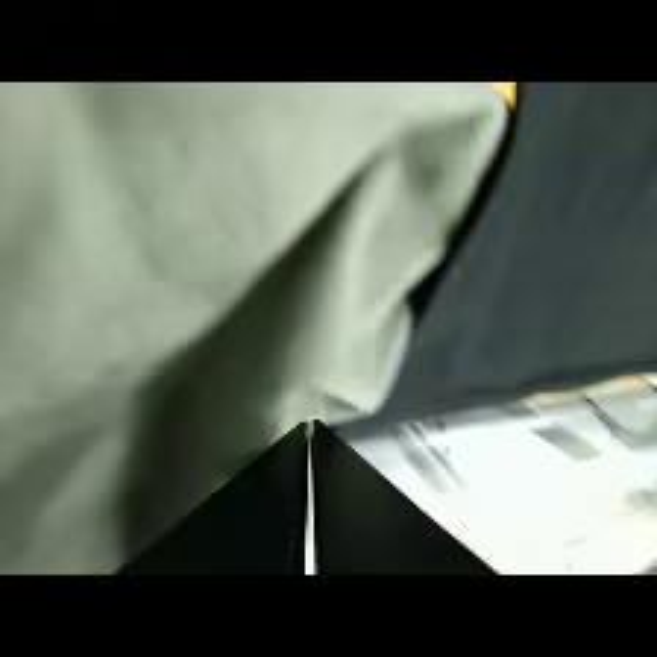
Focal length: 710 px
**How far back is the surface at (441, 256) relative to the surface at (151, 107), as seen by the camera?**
7.3cm

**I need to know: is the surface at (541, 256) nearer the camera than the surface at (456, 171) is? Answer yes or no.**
no

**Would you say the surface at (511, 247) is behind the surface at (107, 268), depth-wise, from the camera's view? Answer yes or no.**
yes

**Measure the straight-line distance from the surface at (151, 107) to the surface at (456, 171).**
9.1cm

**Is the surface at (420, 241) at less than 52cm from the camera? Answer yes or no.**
yes

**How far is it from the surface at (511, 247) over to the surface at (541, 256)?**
1.8cm

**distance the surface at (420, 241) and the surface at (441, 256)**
1.5cm

